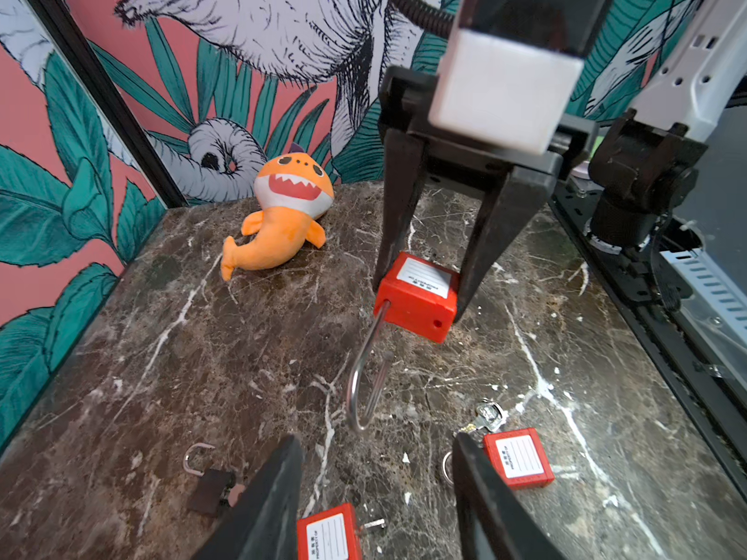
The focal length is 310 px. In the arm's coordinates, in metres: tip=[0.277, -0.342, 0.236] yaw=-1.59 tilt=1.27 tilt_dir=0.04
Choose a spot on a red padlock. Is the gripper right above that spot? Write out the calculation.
Red padlock: pixel (414, 295)
Spot straight below the gripper: (422, 551)
Offset right in the picture ≈ 0.020 m (measured in the arm's xy plane; from this camera angle, the point appears left of the landing spot)
Offset up in the picture ≈ 0.067 m
Picture right, in the arm's axes = (cos(yaw), sin(yaw)) = (cos(-1.59), sin(-1.59)) = (-0.019, -1.000)
Picture up, in the arm's axes = (-sin(yaw), cos(yaw)) = (1.000, -0.019)
Move = offset right × picture right + offset up × picture up = 0.020 × (-0.019, -1.000) + 0.067 × (1.000, -0.019) = (0.067, -0.021) m
Goal = tip + move = (0.277, -0.342) + (0.067, -0.021) = (0.344, -0.363) m
Length of the move = √(0.067² + (-0.021)²) = 0.070 m
Lined up (within 0.02 m)? 0.070 ≥ 0.02, so no
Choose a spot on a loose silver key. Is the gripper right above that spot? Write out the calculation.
Loose silver key: pixel (487, 416)
Spot straight below the gripper: (422, 551)
Offset right in the picture ≈ 0.073 m
Offset up in the picture ≈ 0.090 m
Picture right, in the arm's axes = (cos(yaw), sin(yaw)) = (cos(-1.59), sin(-1.59)) = (-0.019, -1.000)
Picture up, in the arm's axes = (-sin(yaw), cos(yaw)) = (1.000, -0.019)
Move = offset right × picture right + offset up × picture up = 0.073 × (-0.019, -1.000) + 0.090 × (1.000, -0.019) = (0.089, -0.075) m
Goal = tip + move = (0.277, -0.342) + (0.089, -0.075) = (0.366, -0.417) m
Length of the move = √(0.089² + (-0.075)²) = 0.116 m
Lined up (within 0.02 m)? 0.116 ≥ 0.02, so no
